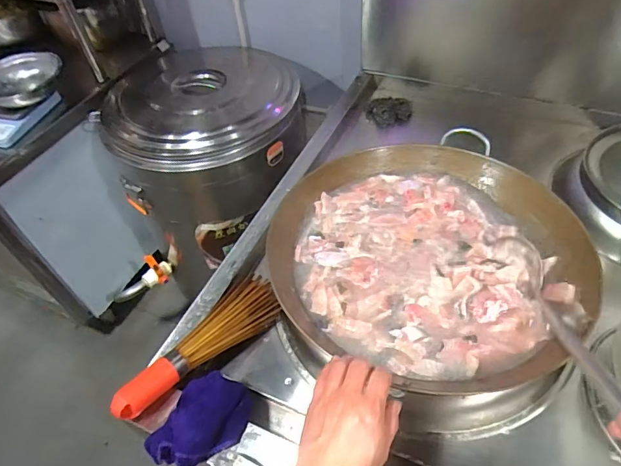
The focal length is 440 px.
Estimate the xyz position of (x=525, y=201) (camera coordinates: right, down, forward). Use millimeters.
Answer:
(374, -54, 765)

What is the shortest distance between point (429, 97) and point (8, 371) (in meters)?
1.67

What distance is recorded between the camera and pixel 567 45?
3.634 feet

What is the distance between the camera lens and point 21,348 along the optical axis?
1.60m

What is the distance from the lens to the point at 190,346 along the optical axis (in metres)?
0.70

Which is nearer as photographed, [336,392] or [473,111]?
[336,392]

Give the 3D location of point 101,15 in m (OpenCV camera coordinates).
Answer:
(-0.651, -0.680, 1.398)

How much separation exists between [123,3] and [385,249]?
3.969 feet

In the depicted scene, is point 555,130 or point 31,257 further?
point 31,257

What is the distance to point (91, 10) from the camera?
135.5 cm

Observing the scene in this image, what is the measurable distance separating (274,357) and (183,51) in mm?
1172

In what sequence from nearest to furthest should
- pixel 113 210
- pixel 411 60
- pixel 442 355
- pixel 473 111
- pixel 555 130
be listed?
pixel 442 355 → pixel 555 130 → pixel 473 111 → pixel 411 60 → pixel 113 210

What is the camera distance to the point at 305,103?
1.54m

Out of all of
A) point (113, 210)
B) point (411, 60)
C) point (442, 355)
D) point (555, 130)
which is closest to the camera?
point (442, 355)

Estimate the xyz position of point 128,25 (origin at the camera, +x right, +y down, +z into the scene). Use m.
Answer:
(-0.591, -0.673, 1.452)

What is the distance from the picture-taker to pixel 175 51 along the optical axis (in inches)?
59.28

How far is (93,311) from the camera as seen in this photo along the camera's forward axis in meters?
1.55

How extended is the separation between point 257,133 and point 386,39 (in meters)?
0.61

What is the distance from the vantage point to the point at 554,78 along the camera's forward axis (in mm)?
1109

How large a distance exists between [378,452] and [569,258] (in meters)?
0.48

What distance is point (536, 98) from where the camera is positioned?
1.13m

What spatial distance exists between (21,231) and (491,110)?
133.5cm

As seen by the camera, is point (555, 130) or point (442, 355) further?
point (555, 130)
